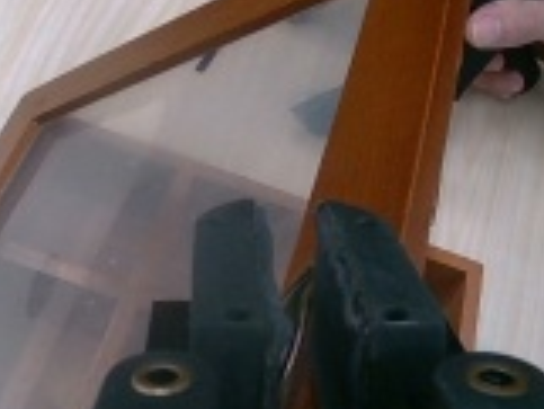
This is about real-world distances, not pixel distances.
1. What's the distance between the point at [430, 170] and the point at [113, 407]?
3.4 inches
2. What's the distance between the point at [238, 390] and the point at [126, 35]?
14.0 inches
3. What's the distance between the point at [349, 400] and the point at [413, 204]?
2.1 inches
4. which of the point at [349, 278] and the point at [430, 170] does the camera see from farther away
the point at [430, 170]
